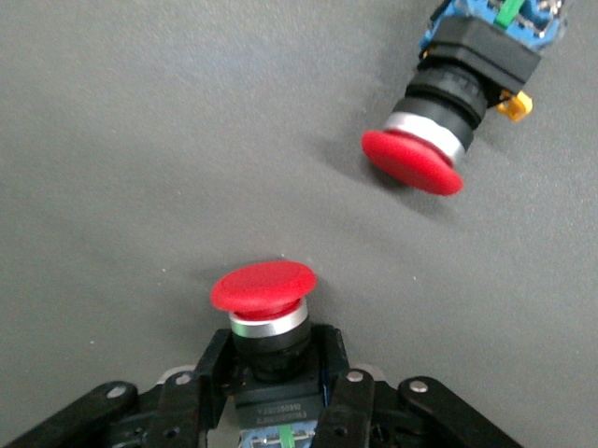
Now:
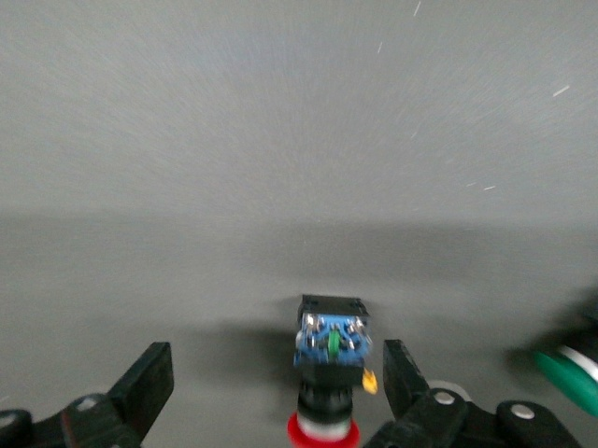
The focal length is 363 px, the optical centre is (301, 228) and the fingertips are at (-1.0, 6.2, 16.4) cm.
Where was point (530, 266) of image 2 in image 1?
out of view
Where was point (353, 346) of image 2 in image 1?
[534, 26]
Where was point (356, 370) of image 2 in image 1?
[527, 55]
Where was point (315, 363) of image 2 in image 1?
[473, 15]
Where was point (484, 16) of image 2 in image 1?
out of view
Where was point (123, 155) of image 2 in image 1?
out of view
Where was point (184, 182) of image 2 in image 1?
out of view
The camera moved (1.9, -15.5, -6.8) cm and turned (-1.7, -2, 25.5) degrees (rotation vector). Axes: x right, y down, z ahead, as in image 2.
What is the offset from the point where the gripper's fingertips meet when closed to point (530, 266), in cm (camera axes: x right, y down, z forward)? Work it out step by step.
Same point in image 1: out of view, so can't triangulate
Depth by eye ≈ 19.8 cm
Right of the camera = (x - centre x) · depth / focal length = (530 - 301) · 19.8 / 363 = 12.5 cm
Down from the camera = (y - centre y) · depth / focal length = (266 - 228) · 19.8 / 363 = 2.1 cm
From the fingertips = (right, down, depth) - fingertips = (12.5, 2.1, 19.8) - (-1.0, 6.2, 16.4) = (13.5, -4.1, 3.4) cm
Would closing now pinch that exact spot? no
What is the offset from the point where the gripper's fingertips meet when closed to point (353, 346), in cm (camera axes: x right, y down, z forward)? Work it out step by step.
Same point in image 1: (534, 26)
Lens distortion: small
Corrected for the turn = (534, 26) rotated by (1.7, 2, -25.5) degrees = (439, -79)
Shift in y = -79 - 346 = -425 px
Pixels from centre = -79 - 228 = -307 px
Depth = (focal length · move down - pixels from centre · move ahead) / shift = (363 · (-15.5) - (-307) · (-6.8)) / (-425) = (-5626.5 - 2087.6) / (-425) = -7714.1 / (-425) = 18.2 cm
Right of the camera = (x - centre x) · depth / focal length = (353 - 301) · 18.2 / 363 = 2.6 cm
Down from the camera = (y - centre y) · depth / focal length = (346 - 228) · 18.2 / 363 = 5.9 cm
From the fingertips = (right, down, depth) - fingertips = (2.6, 5.9, 18.2) - (-1.0, 6.2, 16.4) = (3.6, -0.3, 1.8) cm
Would closing now pinch that exact spot? no
